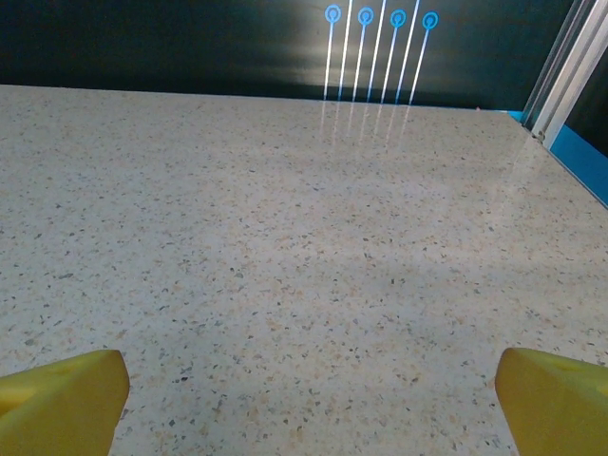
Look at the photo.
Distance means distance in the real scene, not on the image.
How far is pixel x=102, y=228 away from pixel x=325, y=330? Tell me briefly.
It comes to 16.6cm.
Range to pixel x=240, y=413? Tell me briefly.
Roughly 16.5cm from the viewpoint.
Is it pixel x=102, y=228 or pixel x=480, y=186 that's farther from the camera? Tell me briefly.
I think pixel x=480, y=186.
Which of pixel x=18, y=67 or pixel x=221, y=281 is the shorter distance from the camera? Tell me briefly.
Pretty sure it's pixel x=221, y=281.
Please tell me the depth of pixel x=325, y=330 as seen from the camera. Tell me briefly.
20.1cm from the camera.
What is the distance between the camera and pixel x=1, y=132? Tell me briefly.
Close to 33.9cm.
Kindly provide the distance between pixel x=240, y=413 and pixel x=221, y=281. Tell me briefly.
Roughly 7.9cm.
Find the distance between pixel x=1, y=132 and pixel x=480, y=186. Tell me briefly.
43.5cm
